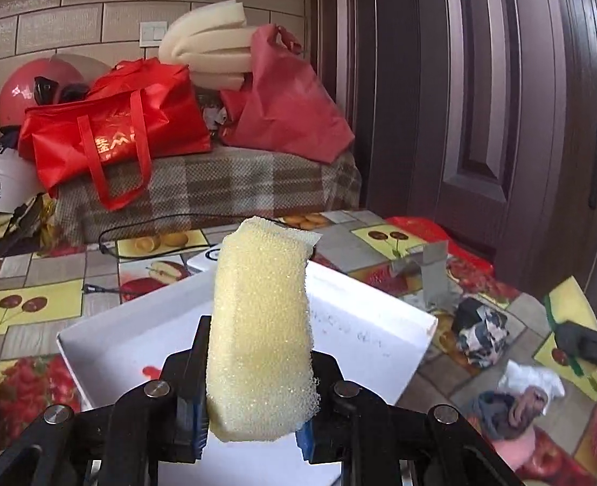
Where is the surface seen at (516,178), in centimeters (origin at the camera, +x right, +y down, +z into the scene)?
(51.9, -15.0, 64.9)

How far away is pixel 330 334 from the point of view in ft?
1.162

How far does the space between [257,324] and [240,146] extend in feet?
2.444

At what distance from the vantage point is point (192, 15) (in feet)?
1.991

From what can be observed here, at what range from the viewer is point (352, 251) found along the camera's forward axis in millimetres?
569

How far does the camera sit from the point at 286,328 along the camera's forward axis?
0.084 meters

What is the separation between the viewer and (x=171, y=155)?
2.198 ft

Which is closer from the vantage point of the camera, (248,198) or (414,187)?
(248,198)

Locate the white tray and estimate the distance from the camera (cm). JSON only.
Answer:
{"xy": [366, 321], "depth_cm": 38.3}

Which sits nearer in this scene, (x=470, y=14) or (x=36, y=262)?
(x=36, y=262)

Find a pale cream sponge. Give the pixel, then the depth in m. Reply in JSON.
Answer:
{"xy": [261, 333], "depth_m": 0.081}

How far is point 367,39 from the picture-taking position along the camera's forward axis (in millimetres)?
763

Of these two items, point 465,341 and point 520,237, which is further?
point 520,237

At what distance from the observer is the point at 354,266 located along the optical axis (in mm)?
524

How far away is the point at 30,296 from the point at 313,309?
0.386m

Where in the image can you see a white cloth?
(529, 381)

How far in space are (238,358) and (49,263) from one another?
519mm

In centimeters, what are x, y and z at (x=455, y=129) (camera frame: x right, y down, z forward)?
(43.0, -30.1, 79.0)

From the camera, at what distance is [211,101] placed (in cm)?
80.4

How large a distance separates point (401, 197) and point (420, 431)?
37.26 inches
